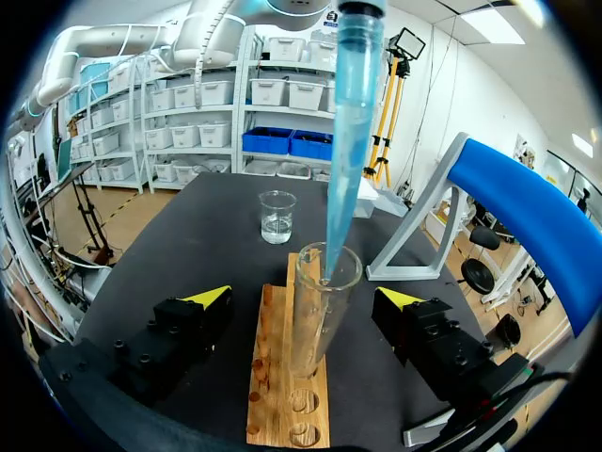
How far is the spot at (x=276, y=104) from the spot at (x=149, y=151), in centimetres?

~149.6cm

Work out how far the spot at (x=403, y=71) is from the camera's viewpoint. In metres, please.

~1.235m

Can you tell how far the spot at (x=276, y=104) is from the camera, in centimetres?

~143.8cm

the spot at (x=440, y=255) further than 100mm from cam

Yep

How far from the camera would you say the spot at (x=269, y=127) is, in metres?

~1.992m

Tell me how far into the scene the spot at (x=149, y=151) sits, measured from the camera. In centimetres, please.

~158.5cm

